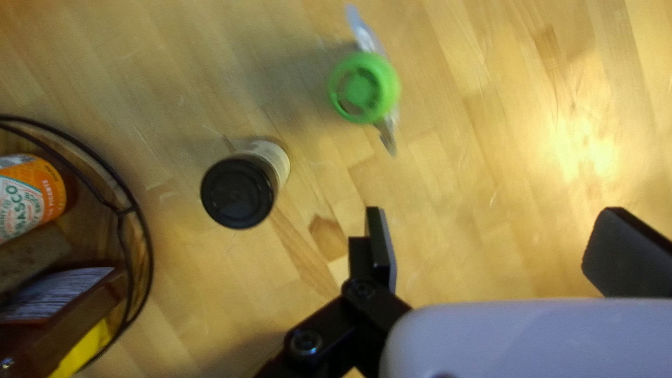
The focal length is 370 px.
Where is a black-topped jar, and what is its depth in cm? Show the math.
Pixel: (246, 179)
Edge pixels: (229, 156), (267, 215)
Size in the image = √((267 − 229)² + (215 − 156)²) = 70 px
Real size ≈ 4.2 cm
Distance from the camera = focal length × real size ÷ size in the image = 370 × 4.2 ÷ 70 = 22.2 cm
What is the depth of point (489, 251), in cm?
34.9
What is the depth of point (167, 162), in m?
0.325
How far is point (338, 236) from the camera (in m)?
0.344
